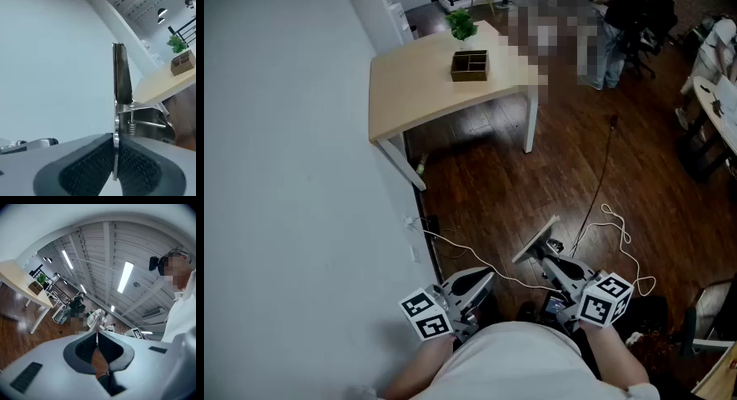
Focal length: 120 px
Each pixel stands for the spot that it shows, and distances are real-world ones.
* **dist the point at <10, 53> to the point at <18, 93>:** 24.3 cm
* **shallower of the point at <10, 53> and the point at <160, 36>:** the point at <10, 53>
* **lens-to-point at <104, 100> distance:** 106.1 cm
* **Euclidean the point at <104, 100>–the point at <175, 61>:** 71.3 cm
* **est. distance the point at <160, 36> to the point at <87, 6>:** 411.5 cm
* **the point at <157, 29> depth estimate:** 451.9 cm
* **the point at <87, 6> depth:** 186.1 cm
